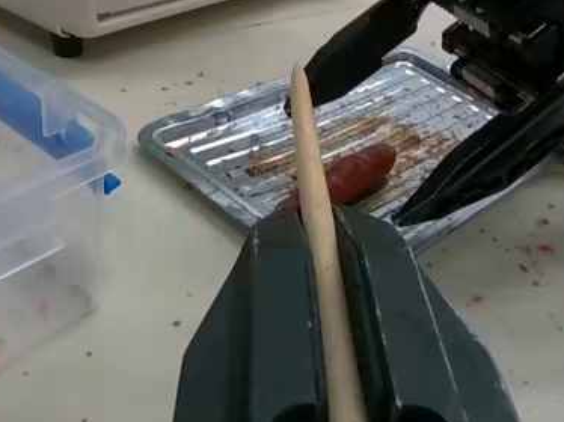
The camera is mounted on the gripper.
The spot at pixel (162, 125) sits 29.5 centimeters from the camera.
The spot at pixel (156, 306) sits 21.8 centimeters from the camera.
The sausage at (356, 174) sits 27.3 centimeters from the camera.
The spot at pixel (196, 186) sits 26.4 centimeters from the camera.
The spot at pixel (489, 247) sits 27.1 centimeters from the camera.
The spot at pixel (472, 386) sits 6.3 centimeters from the camera.
